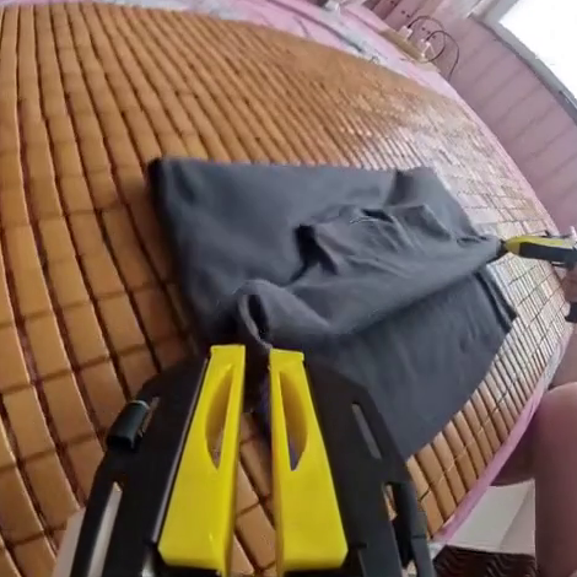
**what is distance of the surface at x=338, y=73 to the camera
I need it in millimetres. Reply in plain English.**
From the viewpoint of this photo, the surface at x=338, y=73 is 732 millimetres away.

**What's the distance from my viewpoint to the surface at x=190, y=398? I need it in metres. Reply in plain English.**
The depth of the surface at x=190, y=398 is 0.09 metres.

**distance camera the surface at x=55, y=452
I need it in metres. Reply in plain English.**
The distance between the lens and the surface at x=55, y=452 is 0.16 metres.

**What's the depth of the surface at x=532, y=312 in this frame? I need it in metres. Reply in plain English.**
From the lens, the surface at x=532, y=312 is about 0.64 metres away.

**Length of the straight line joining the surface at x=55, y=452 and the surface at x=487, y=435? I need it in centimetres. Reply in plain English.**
The direct distance between the surface at x=55, y=452 and the surface at x=487, y=435 works out to 46 centimetres.

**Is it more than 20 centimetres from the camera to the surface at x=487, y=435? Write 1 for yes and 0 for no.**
1

